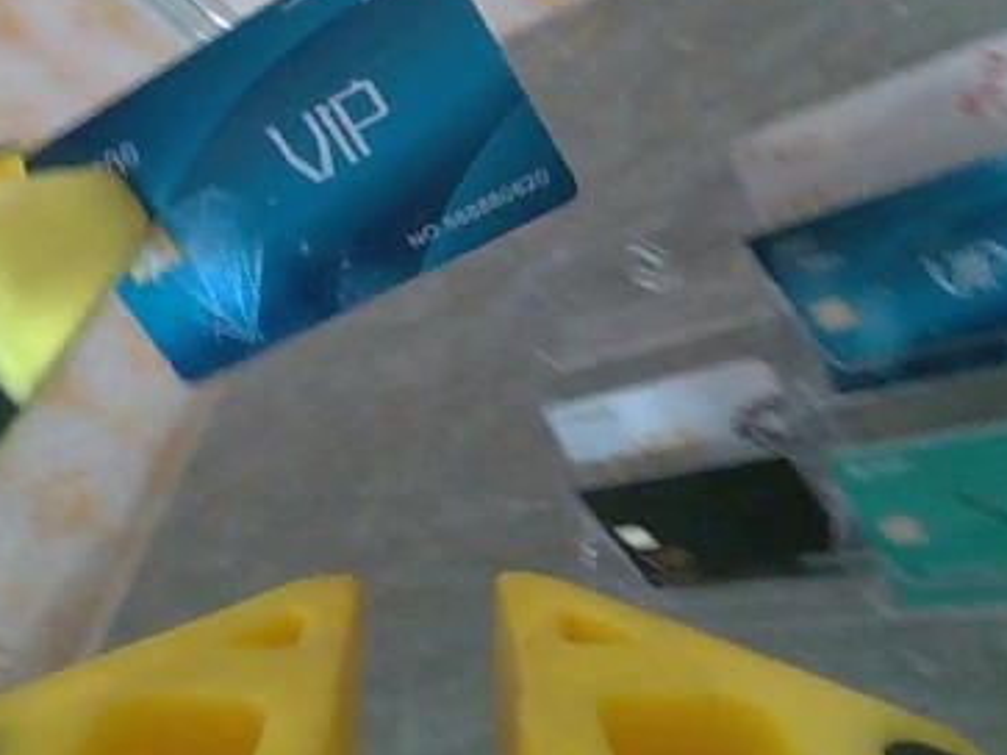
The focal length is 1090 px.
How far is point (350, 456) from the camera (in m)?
0.61
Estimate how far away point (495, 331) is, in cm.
58.7
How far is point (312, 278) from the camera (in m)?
0.19
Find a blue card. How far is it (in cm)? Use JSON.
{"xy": [353, 137], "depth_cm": 18.2}
